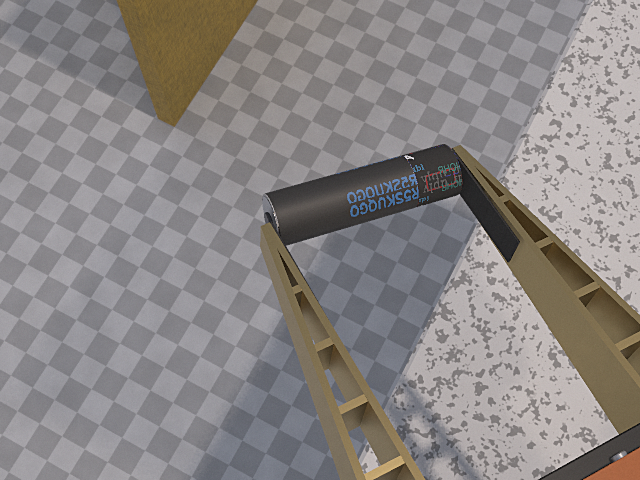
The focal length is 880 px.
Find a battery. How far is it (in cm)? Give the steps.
Position in the image: (363, 194)
Endpoints: (265, 222), (460, 168)
Span in the image = sqrt((460 - 265)**2 + (222 - 168)**2) = 202 px
Physical span ~ 6.7 cm
Distance = focal length * physical span / span in the image = 880 * 6.7 / 202 = 29.2 cm
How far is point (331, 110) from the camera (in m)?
1.429
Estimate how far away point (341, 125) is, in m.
1.420
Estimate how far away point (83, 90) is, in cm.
144.0
